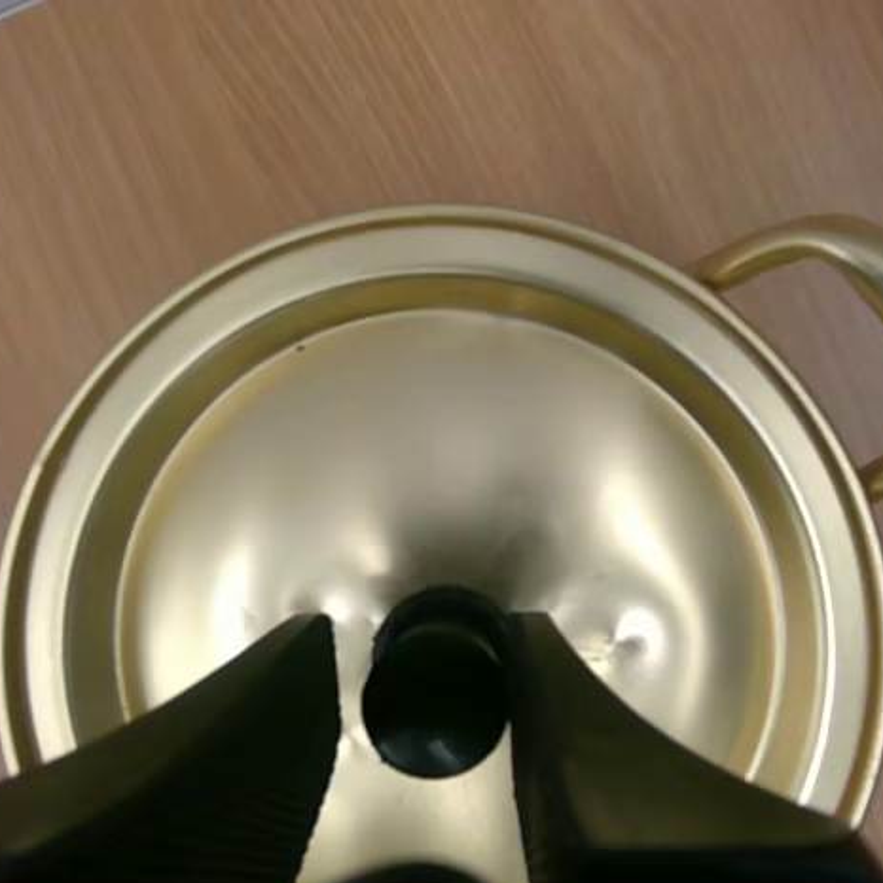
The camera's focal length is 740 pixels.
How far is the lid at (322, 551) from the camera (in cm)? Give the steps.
Real span ≈ 16.9 cm
Opposite edges: (8, 551), (878, 551)
Span in the image = 878 − 8 = 870 px
Depth = focal length × real span ÷ span in the image = 740 × 16.9 ÷ 870 = 14.4 cm
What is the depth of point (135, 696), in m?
0.150
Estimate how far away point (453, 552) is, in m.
0.142
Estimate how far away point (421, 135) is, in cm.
20.6
